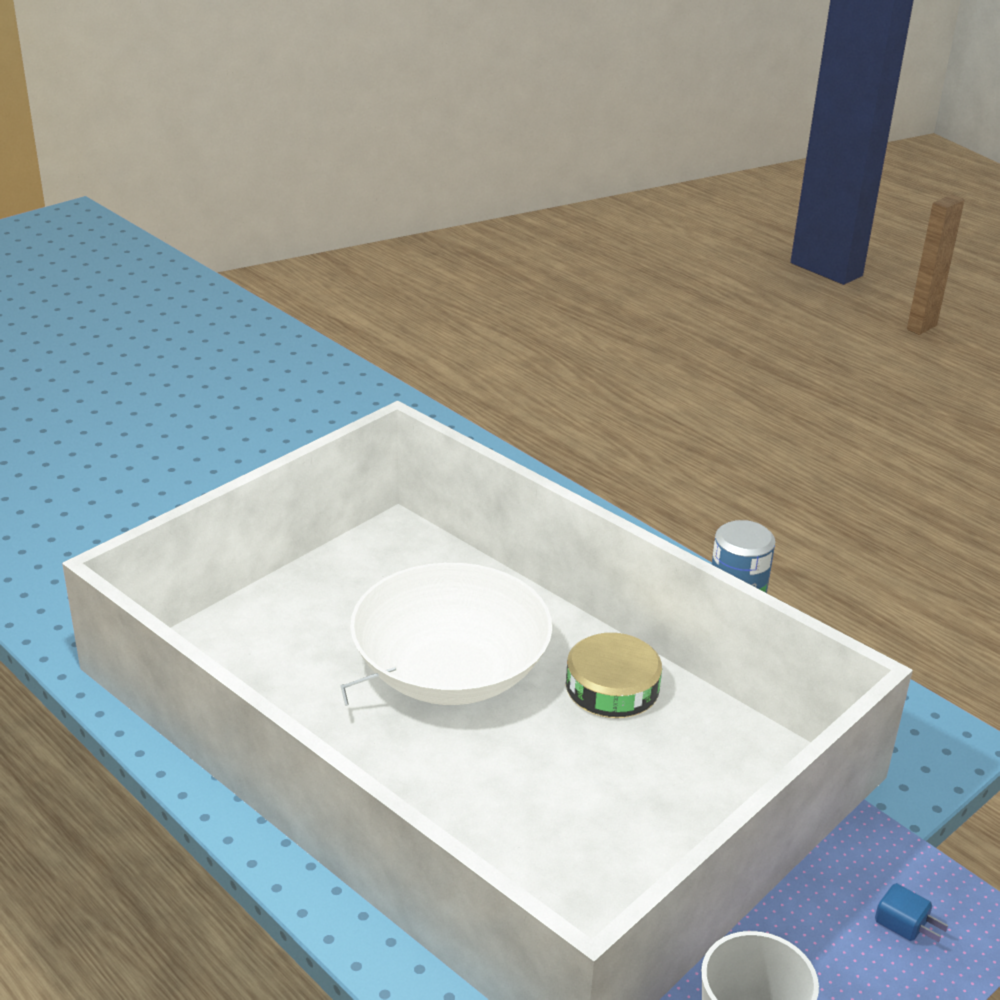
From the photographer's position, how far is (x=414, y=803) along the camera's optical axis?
47.40 inches

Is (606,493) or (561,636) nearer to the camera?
(561,636)

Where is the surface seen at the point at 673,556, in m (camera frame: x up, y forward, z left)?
(-0.050, 1.304, -0.154)

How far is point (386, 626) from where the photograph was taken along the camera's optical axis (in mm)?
1355

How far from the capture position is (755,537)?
130.5 cm

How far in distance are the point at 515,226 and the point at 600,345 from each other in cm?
64.9

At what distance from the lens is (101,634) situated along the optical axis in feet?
4.17

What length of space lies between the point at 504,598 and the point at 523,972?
43.8 cm

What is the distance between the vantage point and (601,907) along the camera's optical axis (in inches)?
44.08

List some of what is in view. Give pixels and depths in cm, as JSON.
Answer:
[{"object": "bowl", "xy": [451, 631], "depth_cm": 138.0}, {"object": "plug", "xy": [907, 914], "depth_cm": 109.7}]

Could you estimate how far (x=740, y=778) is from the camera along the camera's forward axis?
1.24m

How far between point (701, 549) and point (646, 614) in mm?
1215

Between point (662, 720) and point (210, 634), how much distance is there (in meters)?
0.43

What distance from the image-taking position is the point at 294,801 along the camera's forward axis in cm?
114.0

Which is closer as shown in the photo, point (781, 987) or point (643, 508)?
point (781, 987)

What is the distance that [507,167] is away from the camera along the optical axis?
366.5 cm

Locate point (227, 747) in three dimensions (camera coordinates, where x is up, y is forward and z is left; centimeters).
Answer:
(-20.0, 118.5, 22.0)

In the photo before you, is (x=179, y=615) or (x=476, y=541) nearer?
(x=179, y=615)
